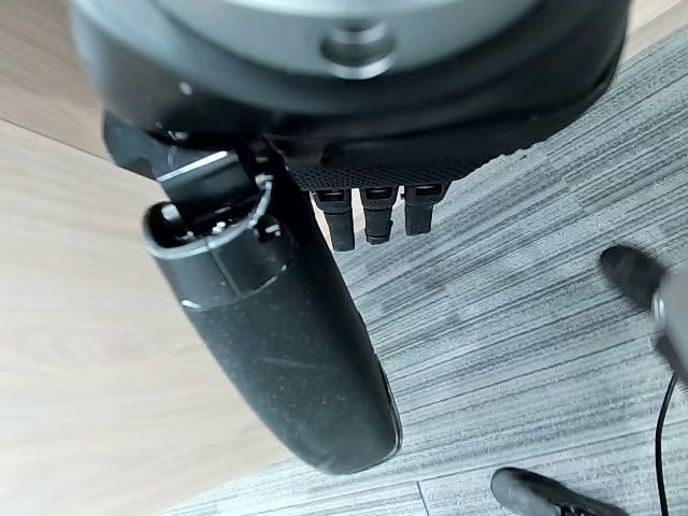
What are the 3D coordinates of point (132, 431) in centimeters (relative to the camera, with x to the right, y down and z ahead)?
(-24.4, 19.0, 38.1)

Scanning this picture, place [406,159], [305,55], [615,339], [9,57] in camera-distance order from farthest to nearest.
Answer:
1. [615,339]
2. [9,57]
3. [406,159]
4. [305,55]

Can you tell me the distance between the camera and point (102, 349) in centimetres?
36.9

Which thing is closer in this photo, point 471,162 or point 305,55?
point 305,55

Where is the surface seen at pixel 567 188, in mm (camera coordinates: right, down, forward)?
(391, -140, 569)

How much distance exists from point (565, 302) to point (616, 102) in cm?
34.9

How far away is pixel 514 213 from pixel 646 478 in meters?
0.442

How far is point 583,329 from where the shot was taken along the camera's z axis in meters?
0.523

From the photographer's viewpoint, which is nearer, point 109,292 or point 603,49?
point 603,49

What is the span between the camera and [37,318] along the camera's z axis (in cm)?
32.7

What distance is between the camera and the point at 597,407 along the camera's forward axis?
495 mm

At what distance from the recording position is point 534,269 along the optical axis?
574mm

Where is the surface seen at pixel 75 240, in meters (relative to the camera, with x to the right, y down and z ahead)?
(-0.298, -0.032, 0.366)

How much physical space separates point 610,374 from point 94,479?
688 mm

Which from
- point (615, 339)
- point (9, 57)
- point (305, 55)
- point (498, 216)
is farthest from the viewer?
point (498, 216)

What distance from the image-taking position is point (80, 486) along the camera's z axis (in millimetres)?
332

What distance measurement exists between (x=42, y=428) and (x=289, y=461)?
0.589m

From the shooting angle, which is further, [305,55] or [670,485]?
[670,485]

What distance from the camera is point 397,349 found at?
2.243ft

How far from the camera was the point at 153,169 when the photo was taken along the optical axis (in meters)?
0.061

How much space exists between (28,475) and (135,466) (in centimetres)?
10.2

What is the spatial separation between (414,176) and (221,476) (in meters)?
0.530

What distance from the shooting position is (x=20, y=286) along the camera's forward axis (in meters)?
0.320
